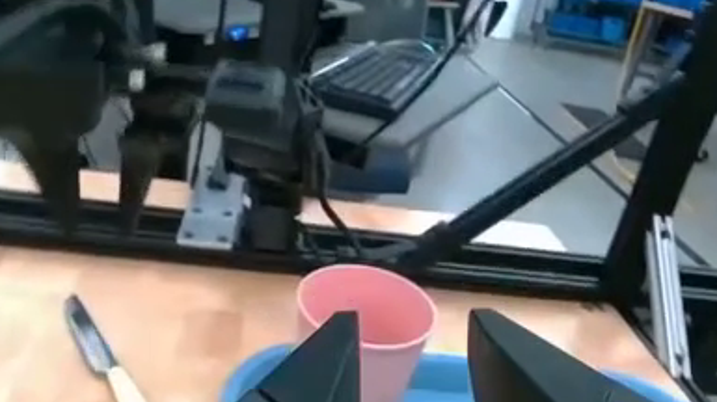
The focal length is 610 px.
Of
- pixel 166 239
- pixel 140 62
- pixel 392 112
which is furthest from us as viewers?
pixel 392 112

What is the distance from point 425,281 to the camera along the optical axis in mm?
587

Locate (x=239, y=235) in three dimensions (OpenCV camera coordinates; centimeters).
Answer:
(-11.5, 3.3, 57.8)

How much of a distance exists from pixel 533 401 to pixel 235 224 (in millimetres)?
523

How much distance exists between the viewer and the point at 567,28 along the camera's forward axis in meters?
5.625

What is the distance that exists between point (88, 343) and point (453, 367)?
0.884 ft

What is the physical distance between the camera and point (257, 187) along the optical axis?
568 mm

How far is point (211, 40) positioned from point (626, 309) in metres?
0.673

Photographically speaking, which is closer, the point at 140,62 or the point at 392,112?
the point at 140,62

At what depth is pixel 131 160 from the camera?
0.292m

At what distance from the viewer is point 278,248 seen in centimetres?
56.9

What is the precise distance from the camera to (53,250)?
0.533 m

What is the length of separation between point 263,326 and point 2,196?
29.1 cm

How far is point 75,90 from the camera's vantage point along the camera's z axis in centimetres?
24.0

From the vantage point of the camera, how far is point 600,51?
5708 millimetres

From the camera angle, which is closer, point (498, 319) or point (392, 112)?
point (498, 319)

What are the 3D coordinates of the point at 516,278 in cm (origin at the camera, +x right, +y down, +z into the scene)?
(15.7, 7.7, 60.1)

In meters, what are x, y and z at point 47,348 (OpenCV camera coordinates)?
(-0.221, 0.105, 0.421)

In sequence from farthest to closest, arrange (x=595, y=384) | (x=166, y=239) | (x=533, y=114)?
(x=533, y=114), (x=166, y=239), (x=595, y=384)

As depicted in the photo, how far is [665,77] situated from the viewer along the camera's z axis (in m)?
0.539

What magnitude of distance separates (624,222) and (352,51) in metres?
0.643

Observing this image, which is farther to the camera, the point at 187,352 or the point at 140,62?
the point at 187,352

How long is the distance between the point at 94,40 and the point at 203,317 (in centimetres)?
29.0
